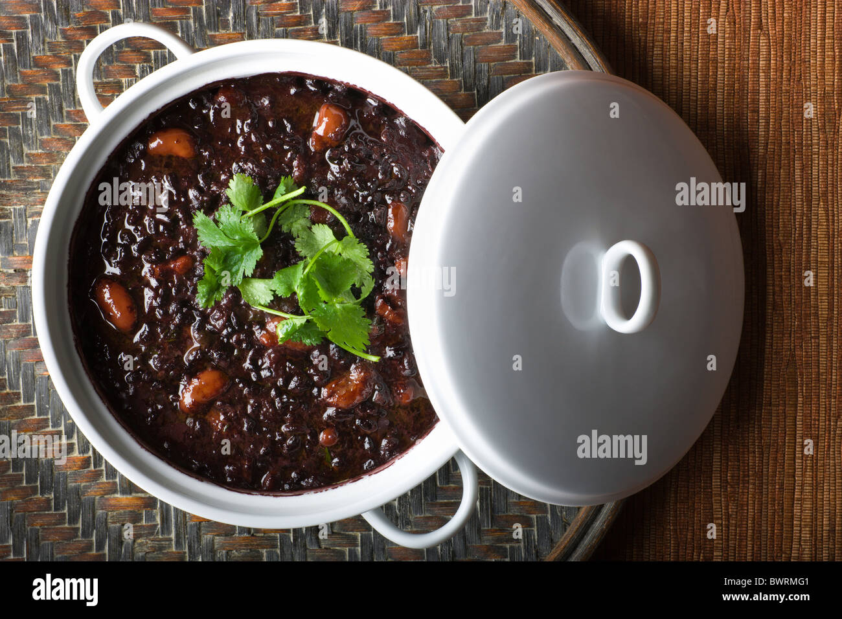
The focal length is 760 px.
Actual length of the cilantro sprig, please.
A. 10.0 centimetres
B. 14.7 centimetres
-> A
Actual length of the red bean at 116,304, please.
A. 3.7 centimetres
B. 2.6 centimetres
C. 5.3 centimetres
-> B
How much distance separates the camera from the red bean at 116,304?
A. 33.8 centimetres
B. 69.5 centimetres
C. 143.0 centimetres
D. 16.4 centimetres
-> A
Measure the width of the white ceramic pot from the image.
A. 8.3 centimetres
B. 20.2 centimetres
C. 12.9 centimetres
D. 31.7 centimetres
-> B
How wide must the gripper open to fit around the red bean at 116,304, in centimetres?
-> 1.5 centimetres
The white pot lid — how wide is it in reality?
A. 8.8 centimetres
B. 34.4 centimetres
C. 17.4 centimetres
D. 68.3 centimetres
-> C
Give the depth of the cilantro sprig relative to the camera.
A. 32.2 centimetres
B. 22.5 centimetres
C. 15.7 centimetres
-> A
